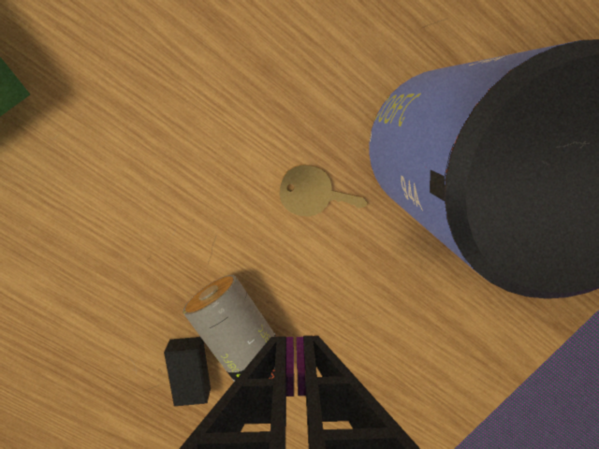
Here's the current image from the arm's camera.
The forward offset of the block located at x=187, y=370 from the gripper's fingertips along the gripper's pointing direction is 0.100 m.
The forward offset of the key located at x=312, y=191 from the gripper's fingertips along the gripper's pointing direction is 0.112 m.
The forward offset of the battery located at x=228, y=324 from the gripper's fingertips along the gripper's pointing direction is 0.083 m.
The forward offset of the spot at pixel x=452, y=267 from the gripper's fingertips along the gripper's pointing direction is 0.118 m.
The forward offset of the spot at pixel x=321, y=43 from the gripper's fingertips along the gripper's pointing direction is 0.115 m.
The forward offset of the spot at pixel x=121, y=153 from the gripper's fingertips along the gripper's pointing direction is 0.113 m.
